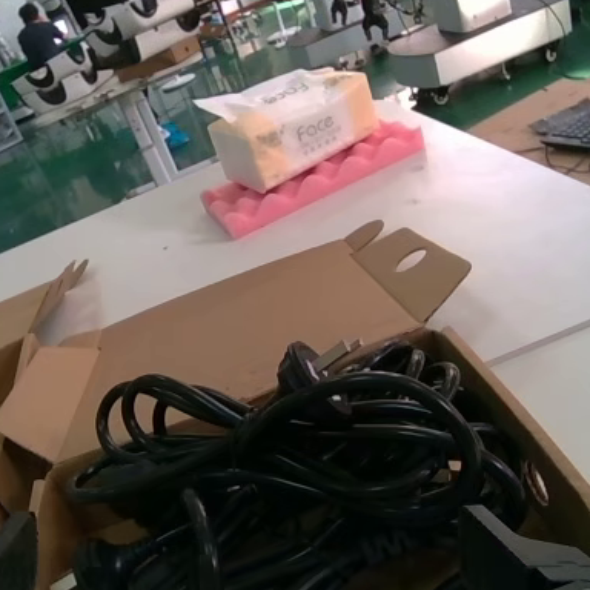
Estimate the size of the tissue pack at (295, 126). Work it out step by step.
Real size ≈ 16.9 cm
Edges: (217, 151), (373, 102)
Size in the image = √((373 − 217)² + (151 − 102)²) = 164 px
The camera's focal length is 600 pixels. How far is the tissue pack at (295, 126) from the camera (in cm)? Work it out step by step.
Distance = focal length × real size ÷ size in the image = 600 × 16.9 ÷ 164 = 61.8 cm
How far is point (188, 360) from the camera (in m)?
0.423
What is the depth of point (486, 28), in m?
2.021
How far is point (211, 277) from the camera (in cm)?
56.6
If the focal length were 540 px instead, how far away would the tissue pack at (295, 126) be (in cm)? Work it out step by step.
Distance = focal length × real size ÷ size in the image = 540 × 16.9 ÷ 164 = 55.6 cm
